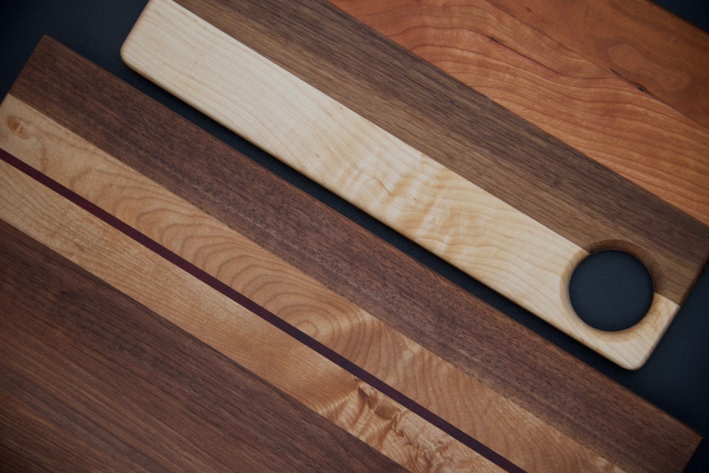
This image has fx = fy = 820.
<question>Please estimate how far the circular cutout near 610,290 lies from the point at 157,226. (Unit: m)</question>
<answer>about 0.254 m</answer>
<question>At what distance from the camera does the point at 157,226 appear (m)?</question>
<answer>about 0.445 m</answer>
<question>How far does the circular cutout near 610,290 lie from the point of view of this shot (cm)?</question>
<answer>about 46.1 cm</answer>
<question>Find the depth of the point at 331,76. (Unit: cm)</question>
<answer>about 45.3 cm</answer>
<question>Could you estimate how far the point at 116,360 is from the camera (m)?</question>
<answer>about 0.442 m</answer>
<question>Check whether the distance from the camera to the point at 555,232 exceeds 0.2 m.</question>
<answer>yes</answer>
